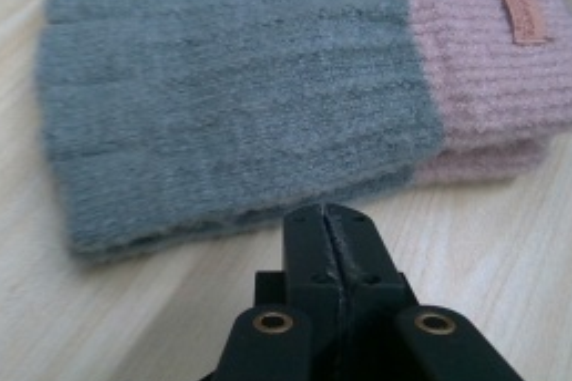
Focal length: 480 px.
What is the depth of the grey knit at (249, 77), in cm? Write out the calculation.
Real size ≈ 15.6 cm
Edges: (43, 120), (570, 11)
Apparent size = sqrt((570 - 43)^2 + (120 - 11)^2) = 538 px
Distance = focal length * real size / apparent size = 480 * 15.6 / 538 = 13.9 cm
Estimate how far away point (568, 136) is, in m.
0.18
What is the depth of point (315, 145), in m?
0.13
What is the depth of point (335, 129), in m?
0.13
